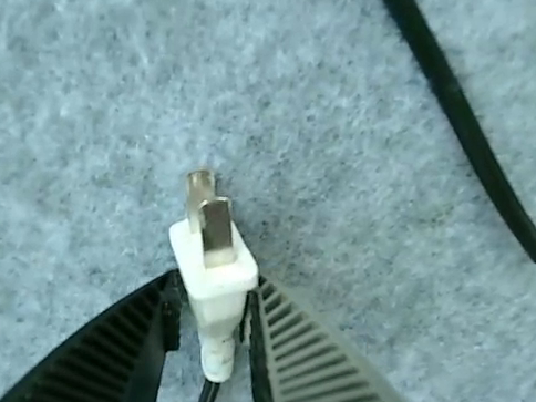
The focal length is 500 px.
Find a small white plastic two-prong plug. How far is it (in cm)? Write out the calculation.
Location: (218, 267)
Opposite edges: (184, 282), (256, 264)
Span in pixels = √((256 − 184)² + (282 − 264)²) = 74 px
Actual span ≈ 1.6 cm
Depth = focal length × actual span ÷ span in pixels = 500 × 1.6 ÷ 74 = 10.8 cm
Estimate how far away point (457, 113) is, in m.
0.111
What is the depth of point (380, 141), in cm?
11.4
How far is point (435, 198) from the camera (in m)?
0.124
